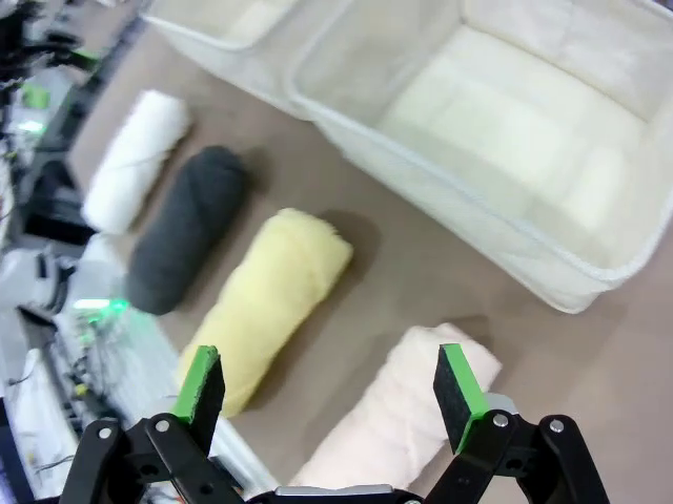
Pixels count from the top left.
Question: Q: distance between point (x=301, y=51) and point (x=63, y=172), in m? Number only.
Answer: 1.934

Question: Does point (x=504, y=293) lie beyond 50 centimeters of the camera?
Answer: no

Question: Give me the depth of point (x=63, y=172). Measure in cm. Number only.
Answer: 160.3

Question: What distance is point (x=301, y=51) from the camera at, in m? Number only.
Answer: 0.297

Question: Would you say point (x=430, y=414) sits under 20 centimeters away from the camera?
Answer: no

